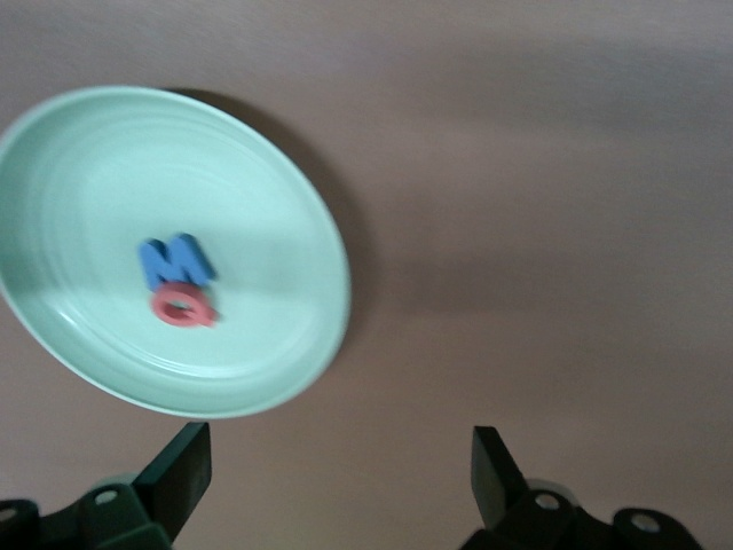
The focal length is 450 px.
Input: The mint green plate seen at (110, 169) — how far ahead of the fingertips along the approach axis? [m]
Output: approximately 0.084m
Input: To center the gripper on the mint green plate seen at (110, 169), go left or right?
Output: left
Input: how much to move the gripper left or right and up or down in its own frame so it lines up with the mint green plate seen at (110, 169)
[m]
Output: left: 0.130m, then up: 0.115m
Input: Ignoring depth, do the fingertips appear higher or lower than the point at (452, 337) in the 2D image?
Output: lower
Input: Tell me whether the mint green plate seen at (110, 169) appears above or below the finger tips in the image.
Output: above
